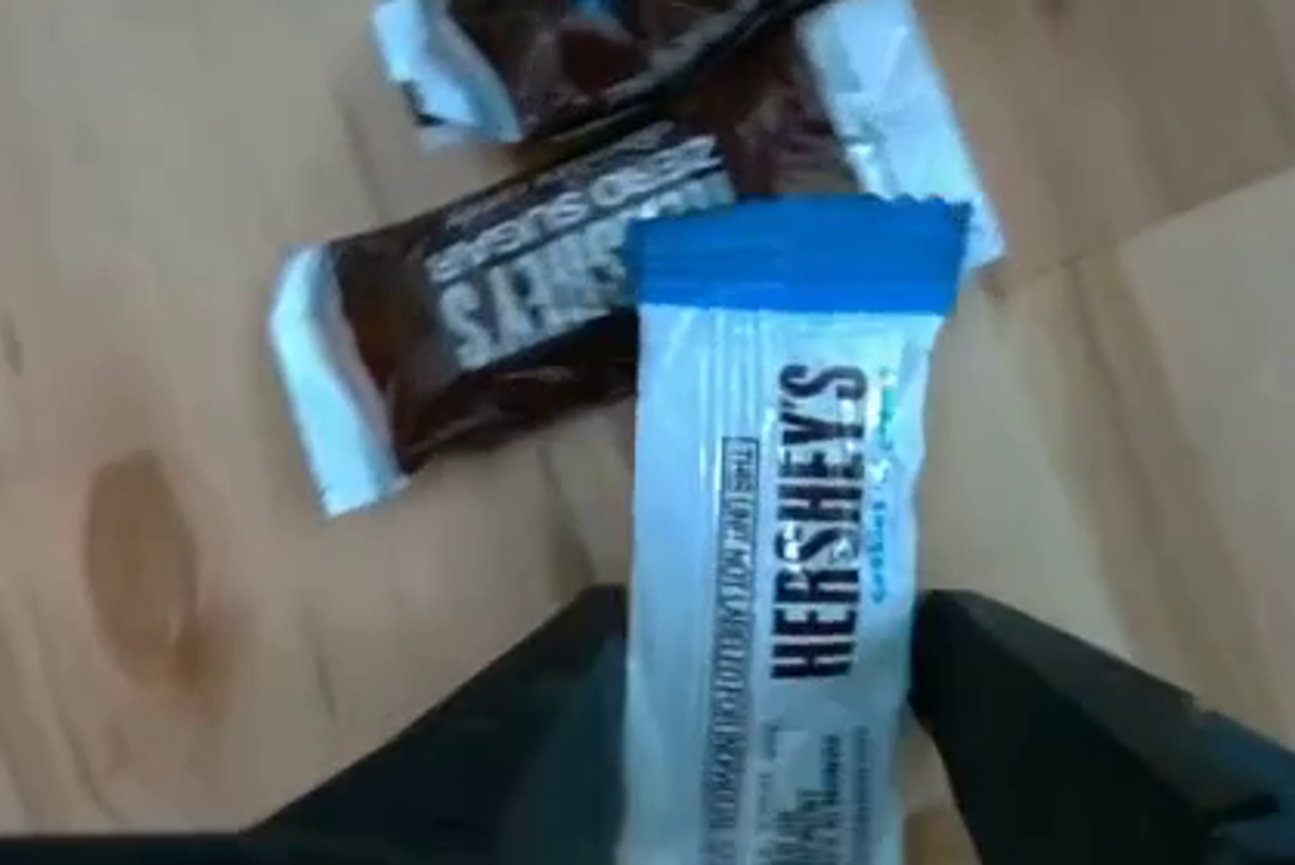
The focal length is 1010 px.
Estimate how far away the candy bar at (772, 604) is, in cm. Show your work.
Physical span ≈ 2.5 cm
Endpoints: (635, 601), (916, 609)
Span in pixels = √((916 - 635)² + (609 - 601)²) = 281 px
Distance from the camera = focal length × physical span / span in pixels = 1010 × 2.5 / 281 = 9.0 cm
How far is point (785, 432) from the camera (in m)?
0.088
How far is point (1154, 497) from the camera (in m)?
0.092
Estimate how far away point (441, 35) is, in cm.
9.9
